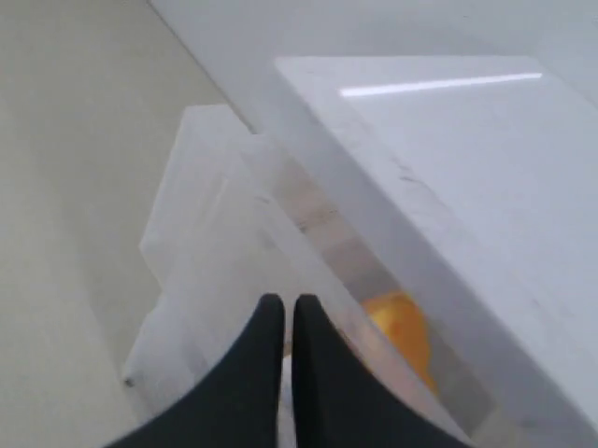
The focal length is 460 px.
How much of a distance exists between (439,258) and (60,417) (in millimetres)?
258

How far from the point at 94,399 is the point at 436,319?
0.246 meters

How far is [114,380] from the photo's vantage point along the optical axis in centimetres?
30.2

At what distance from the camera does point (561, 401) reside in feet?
0.362

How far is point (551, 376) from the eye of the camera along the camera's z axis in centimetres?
11.2

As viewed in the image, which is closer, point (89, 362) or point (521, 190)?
point (521, 190)

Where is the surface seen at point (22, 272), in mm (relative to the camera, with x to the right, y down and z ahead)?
(-195, 48, 329)

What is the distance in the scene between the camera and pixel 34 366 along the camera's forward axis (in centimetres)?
28.9

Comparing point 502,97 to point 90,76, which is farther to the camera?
point 90,76

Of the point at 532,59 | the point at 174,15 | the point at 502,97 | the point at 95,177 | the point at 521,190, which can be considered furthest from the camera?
the point at 174,15

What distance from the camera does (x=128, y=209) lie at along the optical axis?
0.406m

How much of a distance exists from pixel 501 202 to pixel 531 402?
80 mm

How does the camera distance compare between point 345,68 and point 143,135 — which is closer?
point 345,68

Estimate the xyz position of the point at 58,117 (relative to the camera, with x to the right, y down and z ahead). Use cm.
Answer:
(-23.3, -8.6, 45.2)

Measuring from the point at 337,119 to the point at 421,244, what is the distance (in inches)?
2.10

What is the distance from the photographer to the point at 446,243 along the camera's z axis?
0.434ft

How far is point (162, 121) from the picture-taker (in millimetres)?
512

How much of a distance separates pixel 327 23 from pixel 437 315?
0.370 m

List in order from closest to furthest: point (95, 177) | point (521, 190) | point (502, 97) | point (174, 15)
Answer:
point (521, 190), point (502, 97), point (95, 177), point (174, 15)

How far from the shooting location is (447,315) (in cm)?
12.8

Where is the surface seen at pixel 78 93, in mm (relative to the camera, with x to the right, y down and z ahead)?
(-230, -117, 489)

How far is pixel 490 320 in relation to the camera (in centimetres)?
12.0

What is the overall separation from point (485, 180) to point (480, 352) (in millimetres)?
80
